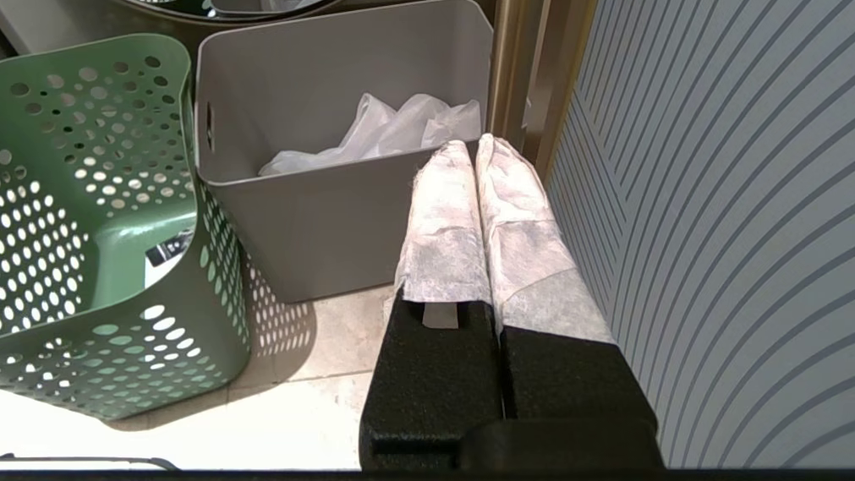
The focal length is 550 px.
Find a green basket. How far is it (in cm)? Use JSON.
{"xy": [67, 194], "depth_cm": 76.6}
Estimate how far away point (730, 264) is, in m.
0.24
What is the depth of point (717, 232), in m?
0.25
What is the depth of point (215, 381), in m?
0.67
